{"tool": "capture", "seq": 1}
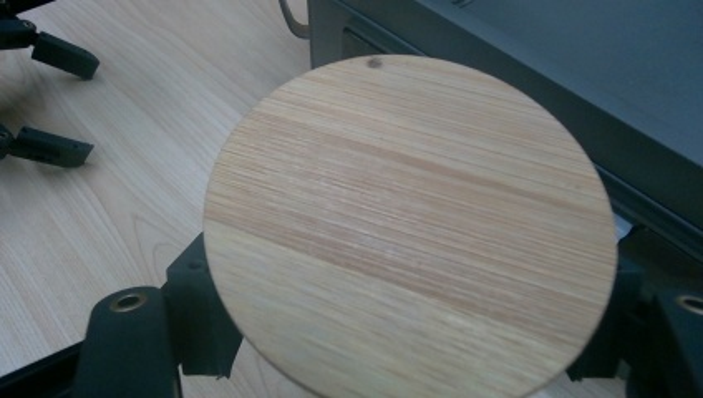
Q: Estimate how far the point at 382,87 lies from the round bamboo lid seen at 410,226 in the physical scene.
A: ~3.4 cm
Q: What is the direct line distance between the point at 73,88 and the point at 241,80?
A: I get 13.2 cm.
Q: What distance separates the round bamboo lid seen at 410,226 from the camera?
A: About 6.7 cm.
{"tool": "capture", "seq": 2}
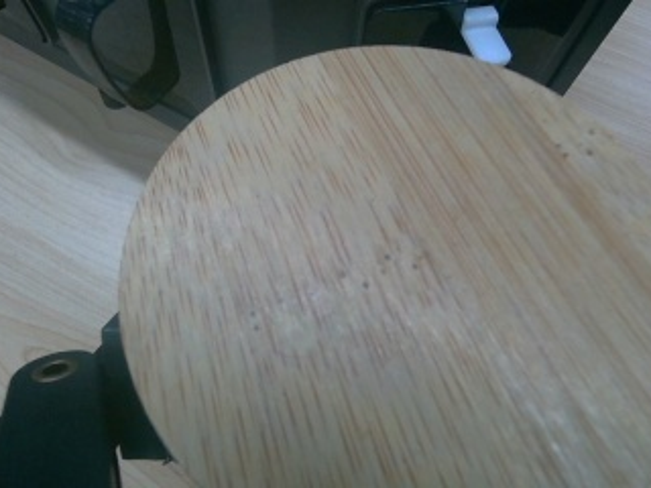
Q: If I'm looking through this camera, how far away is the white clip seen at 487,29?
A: 14.6 cm, roughly.
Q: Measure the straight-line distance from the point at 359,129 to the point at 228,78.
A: They're about 11.8 cm apart.
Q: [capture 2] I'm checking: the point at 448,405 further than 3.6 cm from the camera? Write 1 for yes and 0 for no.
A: 1
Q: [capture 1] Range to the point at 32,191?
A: It's about 23.7 cm away.
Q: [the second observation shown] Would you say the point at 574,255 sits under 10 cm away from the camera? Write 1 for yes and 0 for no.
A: 1
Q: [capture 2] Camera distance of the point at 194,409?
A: Roughly 5.8 cm from the viewpoint.
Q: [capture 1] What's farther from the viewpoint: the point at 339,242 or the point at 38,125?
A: I think the point at 38,125.
